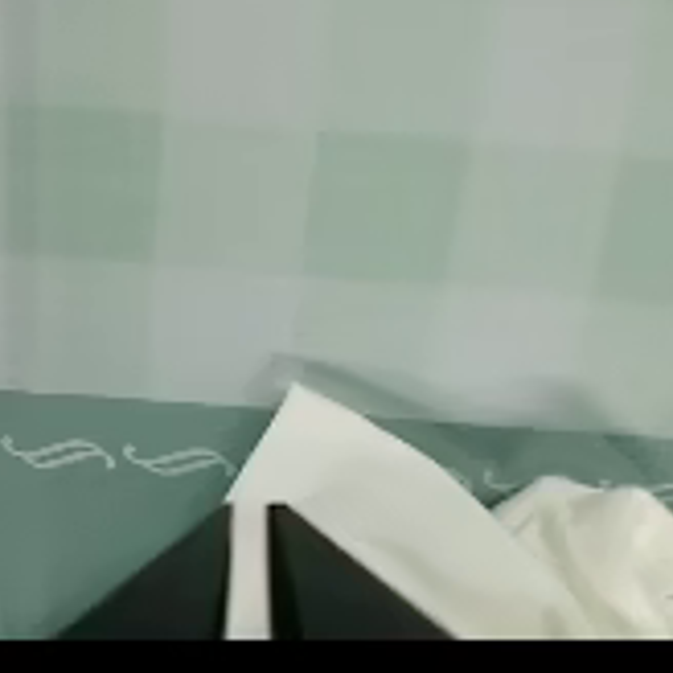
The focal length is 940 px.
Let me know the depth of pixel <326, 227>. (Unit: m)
0.283 m
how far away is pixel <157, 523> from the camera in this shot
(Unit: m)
0.308 m
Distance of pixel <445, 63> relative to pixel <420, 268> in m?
0.060 m
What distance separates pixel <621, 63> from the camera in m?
0.276 m
